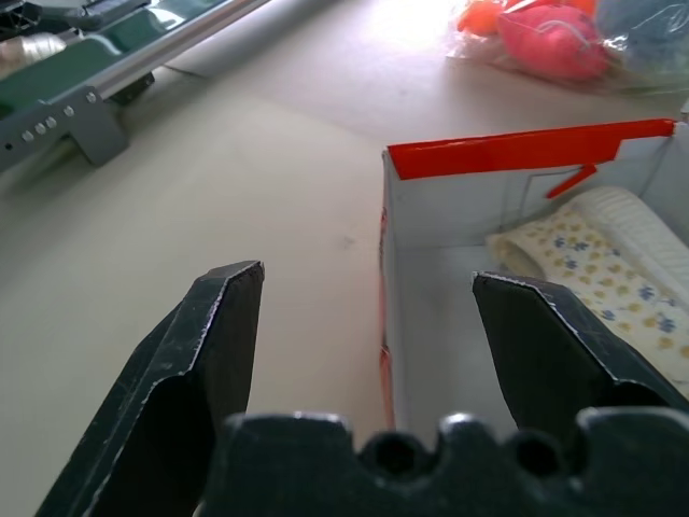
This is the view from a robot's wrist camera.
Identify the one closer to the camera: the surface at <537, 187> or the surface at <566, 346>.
the surface at <566, 346>
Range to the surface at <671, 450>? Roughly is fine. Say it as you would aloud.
five centimetres
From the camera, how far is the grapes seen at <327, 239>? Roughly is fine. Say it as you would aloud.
no grapes in this image
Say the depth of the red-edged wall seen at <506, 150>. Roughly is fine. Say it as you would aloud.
twenty-two centimetres
